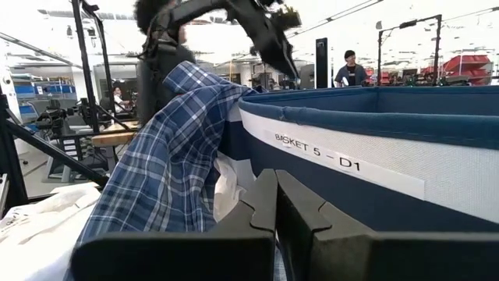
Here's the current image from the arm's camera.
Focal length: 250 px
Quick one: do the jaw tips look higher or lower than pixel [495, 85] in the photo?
lower
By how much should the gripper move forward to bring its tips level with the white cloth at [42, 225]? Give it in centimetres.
16.8
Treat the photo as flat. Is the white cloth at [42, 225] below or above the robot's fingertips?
below
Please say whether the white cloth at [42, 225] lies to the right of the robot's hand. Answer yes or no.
no
